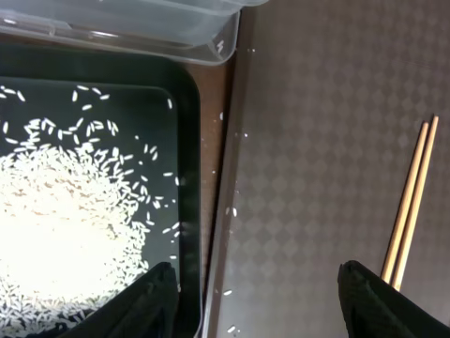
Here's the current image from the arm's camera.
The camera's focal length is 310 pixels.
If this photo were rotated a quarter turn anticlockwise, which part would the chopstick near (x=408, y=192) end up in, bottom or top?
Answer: top
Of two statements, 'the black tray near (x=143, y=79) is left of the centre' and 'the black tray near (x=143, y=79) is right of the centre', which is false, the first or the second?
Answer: the second
